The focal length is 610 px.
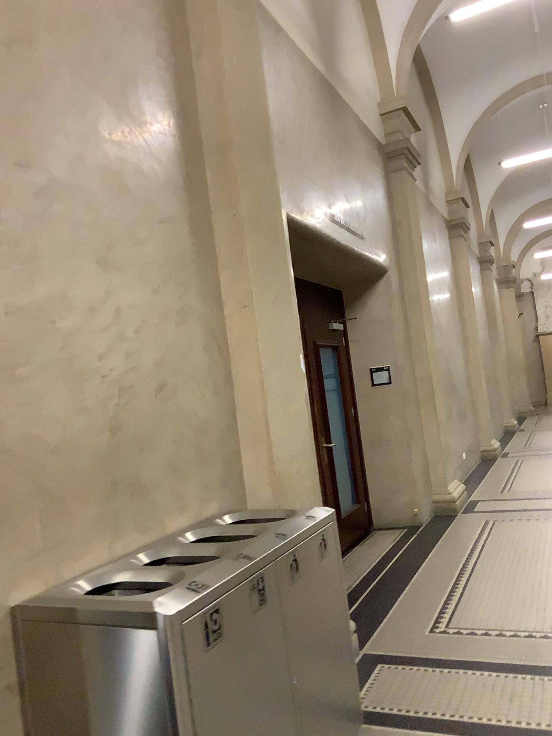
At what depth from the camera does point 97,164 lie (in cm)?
243

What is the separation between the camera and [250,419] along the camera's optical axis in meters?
3.13

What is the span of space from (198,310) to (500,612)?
2625 millimetres

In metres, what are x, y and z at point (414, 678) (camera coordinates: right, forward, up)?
(0.69, 3.07, -1.57)

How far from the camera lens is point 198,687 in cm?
160

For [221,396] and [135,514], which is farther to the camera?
[221,396]

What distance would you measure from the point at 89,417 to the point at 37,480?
320mm

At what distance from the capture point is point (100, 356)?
2.30 meters

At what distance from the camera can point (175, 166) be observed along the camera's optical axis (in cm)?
296

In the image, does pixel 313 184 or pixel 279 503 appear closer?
pixel 279 503

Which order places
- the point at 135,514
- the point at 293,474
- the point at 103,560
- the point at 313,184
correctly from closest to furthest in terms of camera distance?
the point at 103,560
the point at 135,514
the point at 293,474
the point at 313,184

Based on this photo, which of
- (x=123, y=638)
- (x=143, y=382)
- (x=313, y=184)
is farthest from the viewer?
(x=313, y=184)

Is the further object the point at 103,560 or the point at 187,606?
the point at 103,560

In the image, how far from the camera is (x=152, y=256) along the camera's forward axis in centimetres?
269

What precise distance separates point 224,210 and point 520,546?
3698mm

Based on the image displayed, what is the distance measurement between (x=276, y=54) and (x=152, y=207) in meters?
2.38

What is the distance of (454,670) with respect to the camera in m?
3.12

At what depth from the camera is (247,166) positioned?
322 centimetres

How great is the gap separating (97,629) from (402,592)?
3.15 meters

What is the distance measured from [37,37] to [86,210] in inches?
24.4

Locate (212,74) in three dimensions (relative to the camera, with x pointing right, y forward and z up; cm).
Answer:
(-34, 324, 154)

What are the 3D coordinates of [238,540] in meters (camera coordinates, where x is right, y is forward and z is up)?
(-0.14, 2.23, -0.64)

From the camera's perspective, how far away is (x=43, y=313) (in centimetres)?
207
